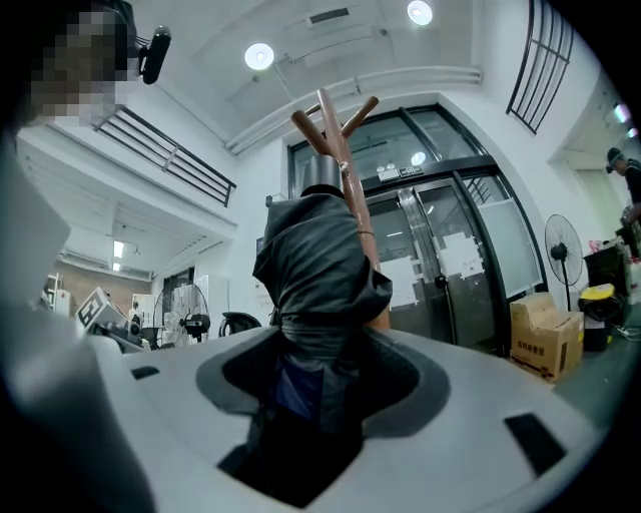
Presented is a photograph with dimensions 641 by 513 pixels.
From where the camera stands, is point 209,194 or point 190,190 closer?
point 190,190

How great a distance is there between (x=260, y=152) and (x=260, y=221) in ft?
5.867

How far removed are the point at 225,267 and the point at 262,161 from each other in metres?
2.117

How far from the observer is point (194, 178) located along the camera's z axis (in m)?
1.916

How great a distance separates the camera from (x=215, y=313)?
182.7 centimetres

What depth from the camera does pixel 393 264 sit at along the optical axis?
1652 mm

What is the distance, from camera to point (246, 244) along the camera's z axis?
7.192ft

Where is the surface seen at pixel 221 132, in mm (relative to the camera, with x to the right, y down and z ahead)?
(-2212, -2711, 2465)

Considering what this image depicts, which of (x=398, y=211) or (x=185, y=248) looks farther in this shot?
(x=185, y=248)

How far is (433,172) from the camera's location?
160.1cm

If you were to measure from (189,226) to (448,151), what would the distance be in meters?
4.179

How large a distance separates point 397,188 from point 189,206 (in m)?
2.902

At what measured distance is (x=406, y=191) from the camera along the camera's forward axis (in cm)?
174.2

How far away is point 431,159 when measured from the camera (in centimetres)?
179.7

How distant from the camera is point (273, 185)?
228.8cm

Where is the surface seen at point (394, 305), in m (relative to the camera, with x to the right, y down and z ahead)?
(0.814, 0.568, 1.544)

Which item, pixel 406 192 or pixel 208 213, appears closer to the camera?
pixel 406 192

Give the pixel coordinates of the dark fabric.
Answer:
(318, 262)
